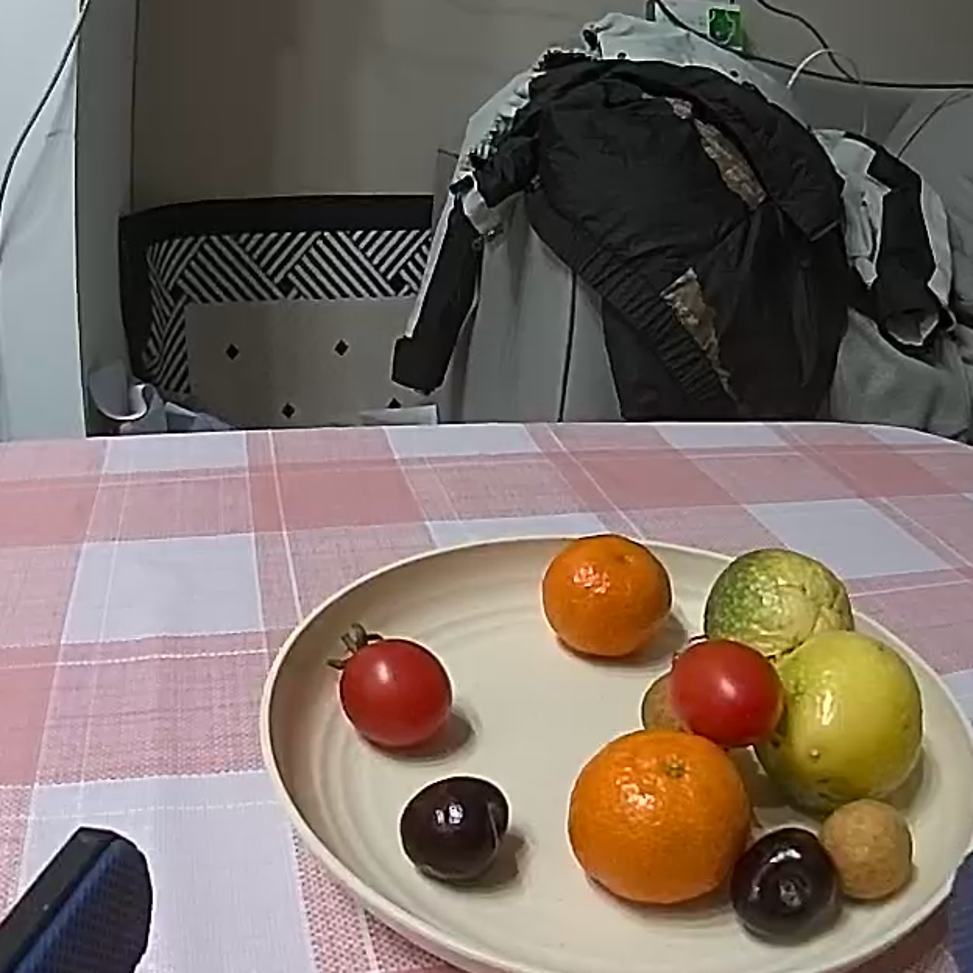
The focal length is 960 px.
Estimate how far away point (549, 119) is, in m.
0.914
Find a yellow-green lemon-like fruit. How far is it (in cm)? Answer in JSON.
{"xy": [845, 716], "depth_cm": 23.1}
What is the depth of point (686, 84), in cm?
93.5
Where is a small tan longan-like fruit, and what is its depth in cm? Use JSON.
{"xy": [867, 850], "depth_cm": 21.3}
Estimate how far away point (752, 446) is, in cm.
53.0
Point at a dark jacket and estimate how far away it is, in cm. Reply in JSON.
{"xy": [665, 239], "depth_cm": 87.0}
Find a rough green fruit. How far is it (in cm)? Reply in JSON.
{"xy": [774, 605], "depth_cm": 27.9}
